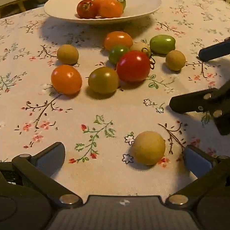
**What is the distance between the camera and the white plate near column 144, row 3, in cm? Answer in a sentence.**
Relative to the camera, the white plate near column 144, row 3 sits at a depth of 31.8 centimetres.

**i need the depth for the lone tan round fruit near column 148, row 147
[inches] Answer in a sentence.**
The lone tan round fruit near column 148, row 147 sits 5.2 inches from the camera.

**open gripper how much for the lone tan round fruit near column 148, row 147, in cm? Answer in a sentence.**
The true width of the lone tan round fruit near column 148, row 147 is 2.6 centimetres.

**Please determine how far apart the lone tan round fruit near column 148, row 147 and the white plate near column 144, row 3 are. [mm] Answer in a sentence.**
The actual distance between the lone tan round fruit near column 148, row 147 and the white plate near column 144, row 3 is close to 291 millimetres.

